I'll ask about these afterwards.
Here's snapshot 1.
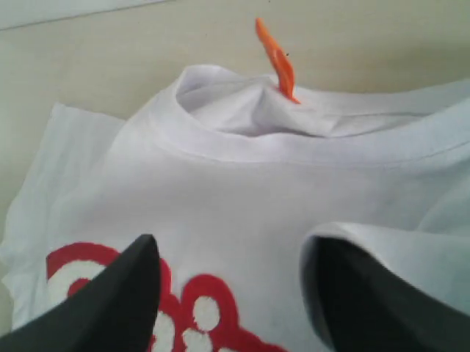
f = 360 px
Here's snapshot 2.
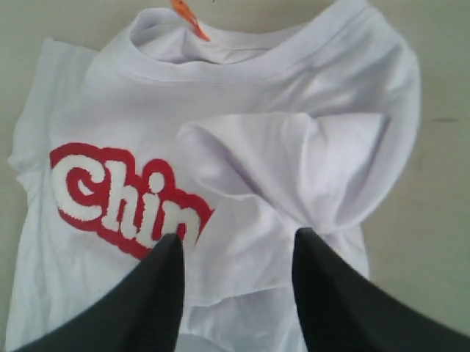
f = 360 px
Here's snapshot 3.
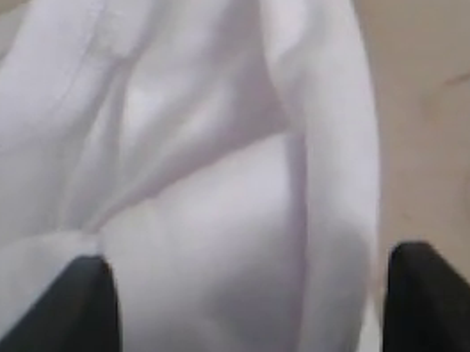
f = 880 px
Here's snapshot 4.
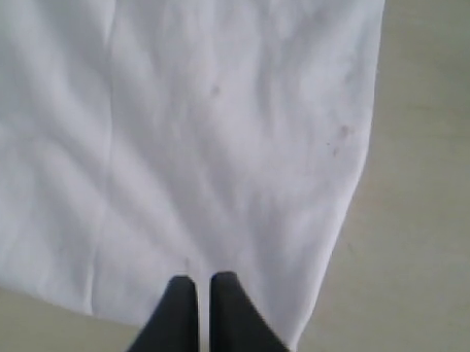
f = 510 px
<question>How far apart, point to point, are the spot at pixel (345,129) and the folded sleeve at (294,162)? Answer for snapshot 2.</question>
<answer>1.3 inches</answer>
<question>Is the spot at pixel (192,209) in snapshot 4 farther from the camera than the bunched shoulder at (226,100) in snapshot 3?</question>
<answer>yes</answer>
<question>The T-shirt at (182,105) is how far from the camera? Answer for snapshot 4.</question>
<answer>8.8 inches</answer>
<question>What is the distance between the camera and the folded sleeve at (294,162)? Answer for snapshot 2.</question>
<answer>6.8 inches</answer>
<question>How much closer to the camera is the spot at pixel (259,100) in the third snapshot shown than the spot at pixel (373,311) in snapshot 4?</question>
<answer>2.1 inches</answer>
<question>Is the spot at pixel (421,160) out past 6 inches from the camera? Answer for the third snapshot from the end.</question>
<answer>yes</answer>
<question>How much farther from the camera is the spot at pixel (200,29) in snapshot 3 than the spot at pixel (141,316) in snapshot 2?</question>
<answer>3.7 inches</answer>
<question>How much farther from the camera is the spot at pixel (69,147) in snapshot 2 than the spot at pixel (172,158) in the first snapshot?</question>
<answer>6.1 inches</answer>
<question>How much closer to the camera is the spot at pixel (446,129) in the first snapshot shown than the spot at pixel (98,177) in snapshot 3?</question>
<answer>2.4 inches</answer>
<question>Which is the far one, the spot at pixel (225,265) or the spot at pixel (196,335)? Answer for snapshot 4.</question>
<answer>the spot at pixel (225,265)</answer>
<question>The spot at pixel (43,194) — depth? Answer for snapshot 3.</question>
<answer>8.8 inches</answer>
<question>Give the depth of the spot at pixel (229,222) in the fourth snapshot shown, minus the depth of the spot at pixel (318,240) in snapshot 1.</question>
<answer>4.1 inches</answer>
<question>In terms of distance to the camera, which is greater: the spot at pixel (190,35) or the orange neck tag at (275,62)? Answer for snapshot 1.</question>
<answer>the spot at pixel (190,35)</answer>
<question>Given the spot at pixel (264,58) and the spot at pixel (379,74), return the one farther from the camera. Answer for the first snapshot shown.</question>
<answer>the spot at pixel (264,58)</answer>
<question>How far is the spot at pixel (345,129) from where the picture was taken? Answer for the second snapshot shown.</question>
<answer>7.1 inches</answer>
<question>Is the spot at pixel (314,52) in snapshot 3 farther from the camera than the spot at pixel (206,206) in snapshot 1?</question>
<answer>no</answer>
